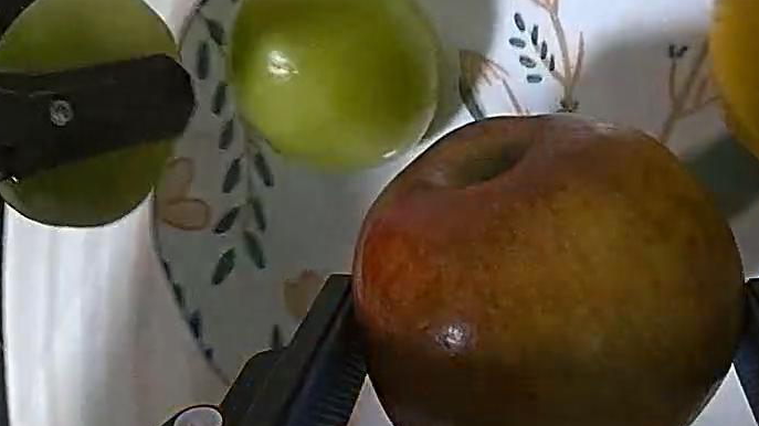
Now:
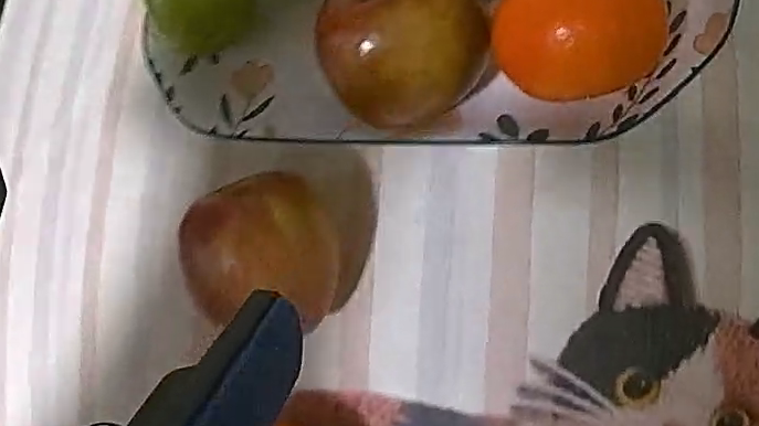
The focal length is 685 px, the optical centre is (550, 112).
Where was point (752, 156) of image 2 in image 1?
out of view
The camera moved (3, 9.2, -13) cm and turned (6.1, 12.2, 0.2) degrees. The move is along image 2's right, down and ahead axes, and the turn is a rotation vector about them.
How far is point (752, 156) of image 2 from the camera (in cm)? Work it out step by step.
Same point in image 1: out of view, so can't triangulate
Depth by eye ≈ 26.2 cm
